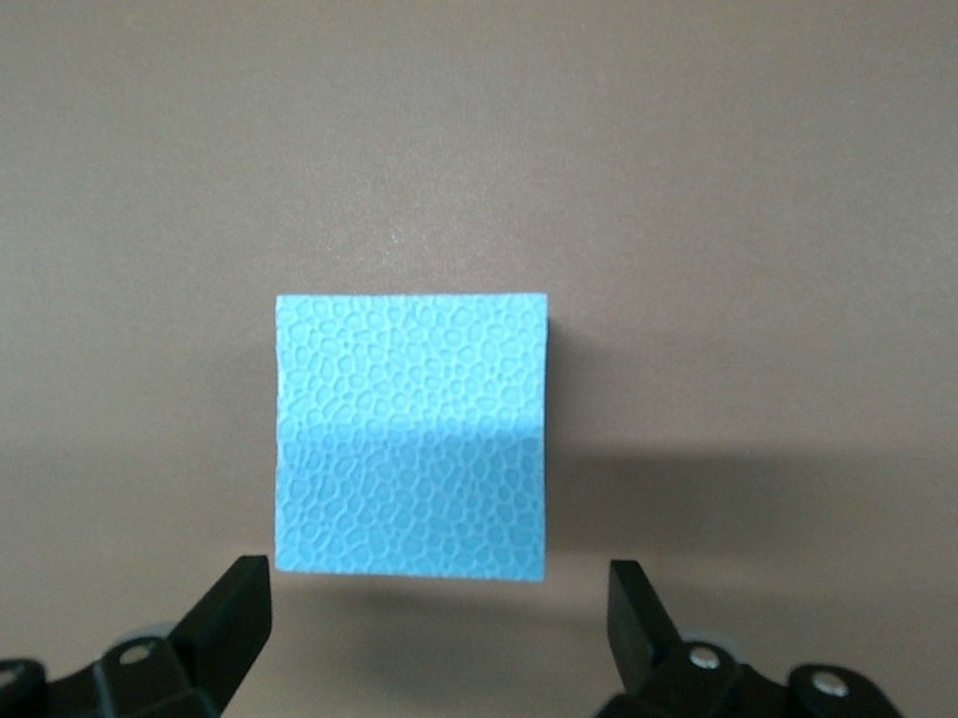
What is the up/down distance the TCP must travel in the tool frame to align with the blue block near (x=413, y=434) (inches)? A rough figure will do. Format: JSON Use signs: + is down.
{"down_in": -2}
